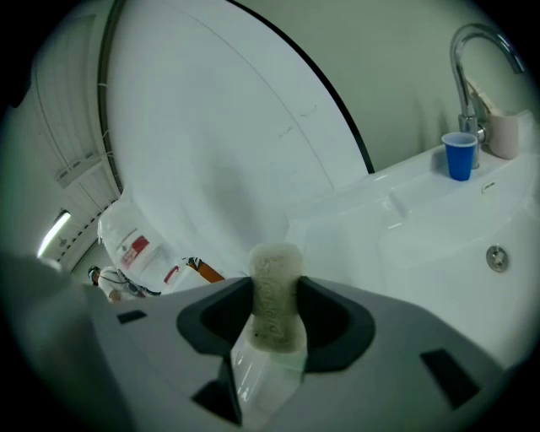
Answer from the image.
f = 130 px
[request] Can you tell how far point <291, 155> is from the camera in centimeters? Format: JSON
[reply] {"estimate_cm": 29.9}
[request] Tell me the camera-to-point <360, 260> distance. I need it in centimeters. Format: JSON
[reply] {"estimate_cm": 17.6}
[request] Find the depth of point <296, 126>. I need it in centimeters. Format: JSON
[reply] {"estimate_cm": 25.0}
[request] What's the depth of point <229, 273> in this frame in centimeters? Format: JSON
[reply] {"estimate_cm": 121.5}
